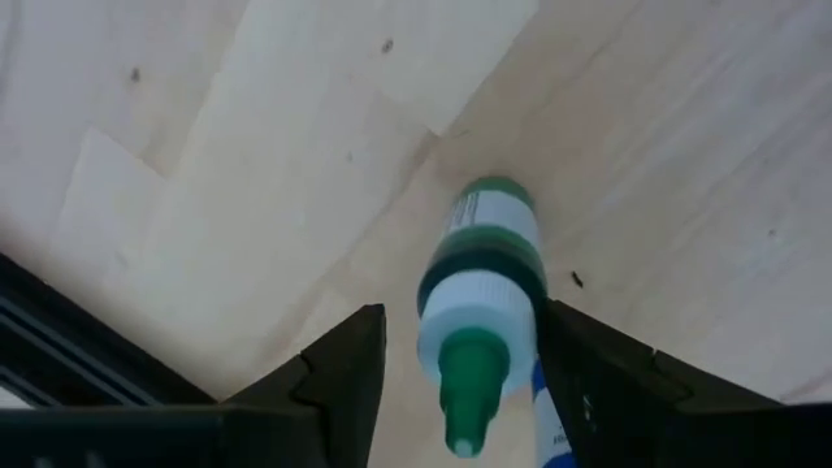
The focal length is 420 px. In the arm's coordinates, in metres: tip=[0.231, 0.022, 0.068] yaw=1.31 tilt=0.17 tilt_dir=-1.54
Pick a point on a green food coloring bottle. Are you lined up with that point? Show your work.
Green food coloring bottle: pixel (479, 302)
Where the gripper would land: (458, 311)
Offset right in the image ≈ 0.005 m
Offset up in the image ≈ 0.012 m
Image right, in the arm's axes = (cos(yaw), sin(yaw)) = (cos(1.31), sin(1.31)) = (0.258, 0.966)
Image up, in the arm's axes = (-sin(yaw), cos(yaw)) = (-0.966, 0.258)
Move = offset right * image right + offset up * image up = 0.005 * (0.258, 0.966) + 0.012 * (-0.966, 0.258) = (-0.010, 0.008) m
New position = tip + move = (0.231, 0.022) + (-0.010, 0.008) = (0.221, 0.030) m
Length of the move = sqrt((-0.010)^2 + 0.008^2) = 0.013 m
Lined up (within 0.02 m)? 0.013 < 0.02, so yes
